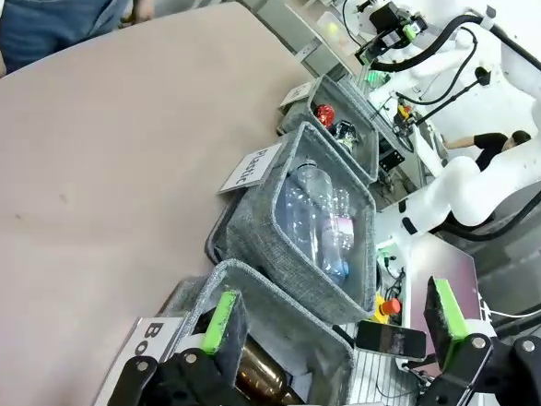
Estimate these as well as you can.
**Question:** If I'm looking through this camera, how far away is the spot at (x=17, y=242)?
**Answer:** 264mm

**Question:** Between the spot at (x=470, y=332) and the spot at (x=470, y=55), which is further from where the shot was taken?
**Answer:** the spot at (x=470, y=55)

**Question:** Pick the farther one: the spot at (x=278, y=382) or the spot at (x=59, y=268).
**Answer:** the spot at (x=278, y=382)

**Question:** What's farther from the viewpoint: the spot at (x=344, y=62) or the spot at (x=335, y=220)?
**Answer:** the spot at (x=344, y=62)

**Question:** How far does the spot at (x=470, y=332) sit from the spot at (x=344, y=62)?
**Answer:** 1844mm

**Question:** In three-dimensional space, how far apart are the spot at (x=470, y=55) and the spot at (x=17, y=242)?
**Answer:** 1943mm

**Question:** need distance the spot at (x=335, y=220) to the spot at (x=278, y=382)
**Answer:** 293mm

